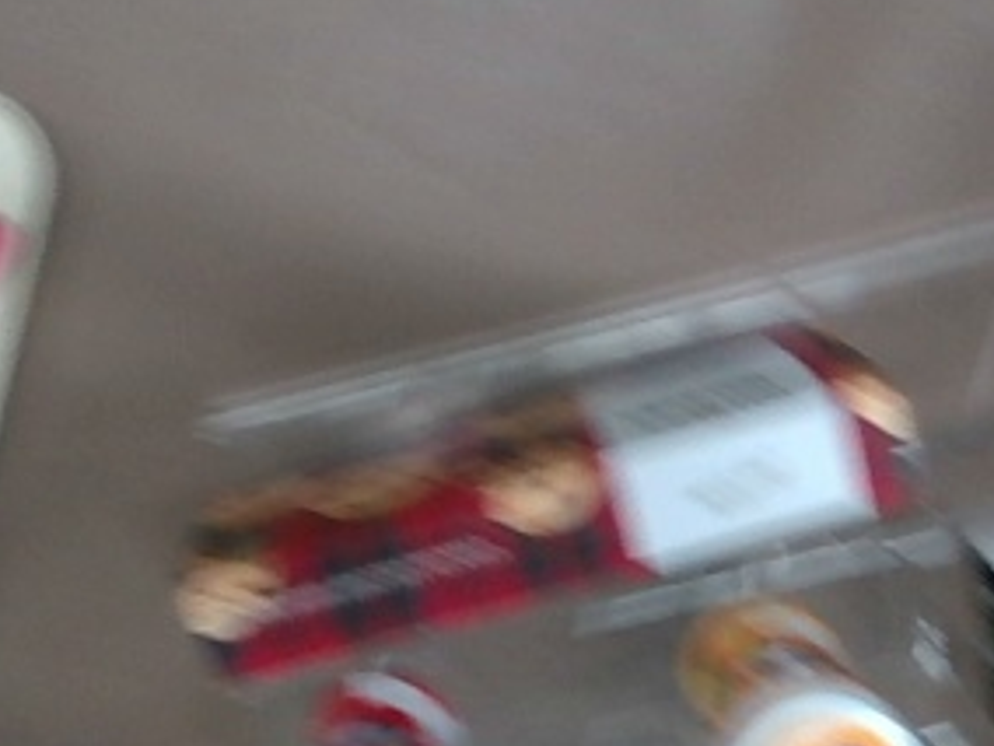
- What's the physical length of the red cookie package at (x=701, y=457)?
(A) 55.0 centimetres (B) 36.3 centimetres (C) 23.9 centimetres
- C
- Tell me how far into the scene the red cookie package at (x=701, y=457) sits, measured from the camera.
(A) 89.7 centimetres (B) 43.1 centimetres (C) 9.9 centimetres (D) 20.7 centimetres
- B
